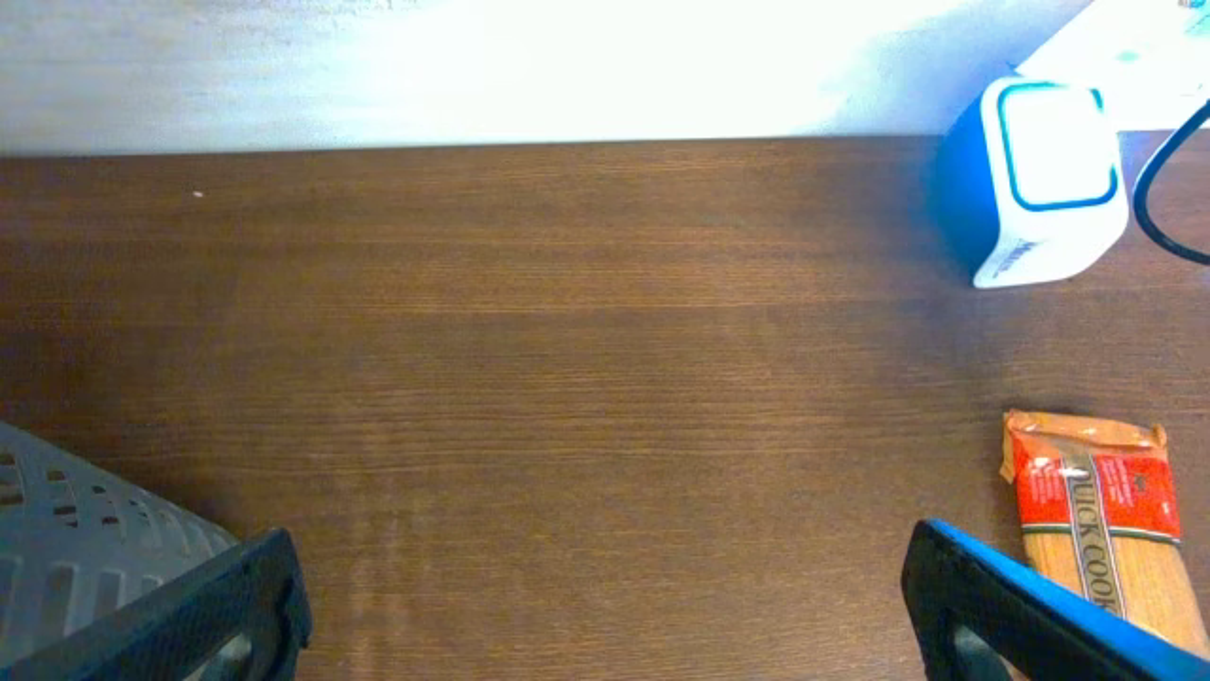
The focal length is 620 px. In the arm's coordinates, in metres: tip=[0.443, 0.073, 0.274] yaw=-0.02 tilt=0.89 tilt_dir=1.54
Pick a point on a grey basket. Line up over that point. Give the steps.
Grey basket: at (99, 540)
Where the gripper would land: (599, 609)
Error right in the picture ≈ -0.179 m
Error up in the picture ≈ 0.017 m
Picture right, in the arm's axes = (cos(yaw), sin(yaw)) = (cos(-0.02), sin(-0.02)) = (1.000, -0.020)
Picture up, in the arm's axes = (-sin(yaw), cos(yaw)) = (0.020, 1.000)
Move = error right × picture right + error up × picture up = -0.179 × (1.000, -0.020) + 0.017 × (0.020, 1.000) = (-0.179, 0.021) m
New position = tip + move = (0.443, 0.073) + (-0.179, 0.021) = (0.264, 0.094) m
Length of the move = √((-0.179)² + 0.021²) = 0.180 m
Lined up before moving (within 0.02 m)? 0.180 ≥ 0.02, so no
